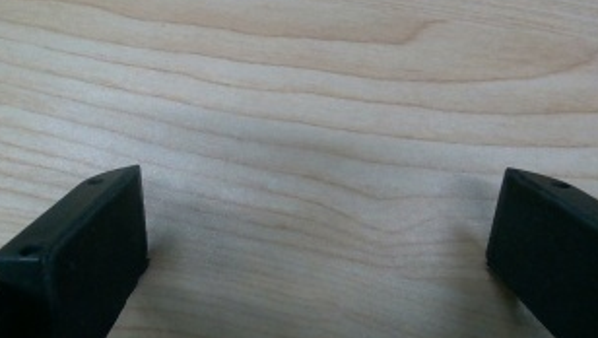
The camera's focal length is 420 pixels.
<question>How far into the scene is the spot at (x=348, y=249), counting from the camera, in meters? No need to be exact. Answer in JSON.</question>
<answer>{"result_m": 0.10}</answer>
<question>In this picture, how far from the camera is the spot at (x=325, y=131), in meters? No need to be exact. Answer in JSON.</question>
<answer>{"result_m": 0.12}</answer>
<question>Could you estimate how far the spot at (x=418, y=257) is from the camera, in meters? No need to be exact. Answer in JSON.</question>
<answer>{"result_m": 0.10}</answer>
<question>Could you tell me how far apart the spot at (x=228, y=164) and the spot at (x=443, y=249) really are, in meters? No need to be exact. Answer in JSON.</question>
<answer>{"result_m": 0.06}</answer>
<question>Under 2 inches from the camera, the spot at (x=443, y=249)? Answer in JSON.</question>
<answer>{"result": false}</answer>
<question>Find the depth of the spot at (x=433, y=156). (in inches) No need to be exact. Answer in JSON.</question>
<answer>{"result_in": 5}</answer>
